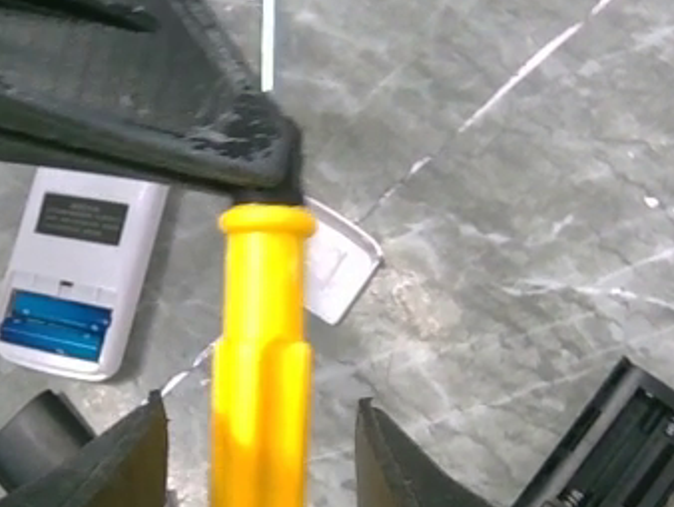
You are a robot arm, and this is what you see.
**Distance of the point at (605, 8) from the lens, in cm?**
31.7 cm

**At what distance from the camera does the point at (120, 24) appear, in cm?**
14.7 cm

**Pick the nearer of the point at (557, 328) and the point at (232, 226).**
The point at (232, 226)

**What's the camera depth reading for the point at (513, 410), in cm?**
27.9 cm

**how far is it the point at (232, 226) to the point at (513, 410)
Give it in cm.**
16.6 cm

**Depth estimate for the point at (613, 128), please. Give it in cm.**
30.3 cm

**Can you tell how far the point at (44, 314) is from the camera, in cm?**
29.8 cm

